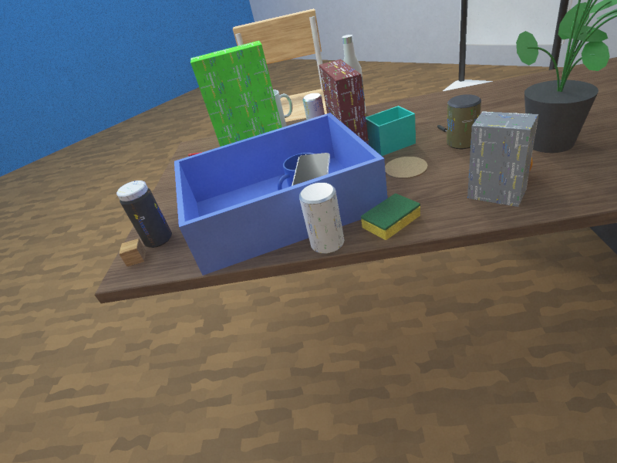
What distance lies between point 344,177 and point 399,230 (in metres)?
0.15

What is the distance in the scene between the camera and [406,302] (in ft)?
4.82

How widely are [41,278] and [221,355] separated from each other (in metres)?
1.26

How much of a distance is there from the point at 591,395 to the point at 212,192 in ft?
3.84

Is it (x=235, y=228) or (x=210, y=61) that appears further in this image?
(x=210, y=61)

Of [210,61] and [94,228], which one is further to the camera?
[94,228]

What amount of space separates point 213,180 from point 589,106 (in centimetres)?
83.8

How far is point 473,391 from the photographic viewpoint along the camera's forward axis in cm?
115.7

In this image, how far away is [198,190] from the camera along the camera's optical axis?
0.98 meters

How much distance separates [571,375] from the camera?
113.9 centimetres

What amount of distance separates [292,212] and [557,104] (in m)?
0.58

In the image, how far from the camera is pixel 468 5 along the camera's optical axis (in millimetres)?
1673

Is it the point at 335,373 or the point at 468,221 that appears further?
the point at 335,373

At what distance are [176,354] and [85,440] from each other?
14.62 inches

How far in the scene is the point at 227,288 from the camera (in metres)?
1.72

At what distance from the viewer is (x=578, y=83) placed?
0.84m

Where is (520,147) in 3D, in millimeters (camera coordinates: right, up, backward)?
(368, 145, -679)

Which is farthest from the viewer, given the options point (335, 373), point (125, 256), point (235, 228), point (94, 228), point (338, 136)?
point (94, 228)

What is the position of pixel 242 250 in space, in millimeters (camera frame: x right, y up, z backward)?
(-128, -37, -763)

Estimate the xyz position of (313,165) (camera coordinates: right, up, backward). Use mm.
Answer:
(11, 142, -848)

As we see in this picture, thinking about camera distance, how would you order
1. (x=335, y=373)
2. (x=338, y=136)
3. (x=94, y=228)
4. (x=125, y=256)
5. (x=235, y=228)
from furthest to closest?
(x=94, y=228)
(x=335, y=373)
(x=338, y=136)
(x=125, y=256)
(x=235, y=228)

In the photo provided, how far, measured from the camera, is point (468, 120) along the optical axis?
90.9 cm

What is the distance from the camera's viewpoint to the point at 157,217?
845mm
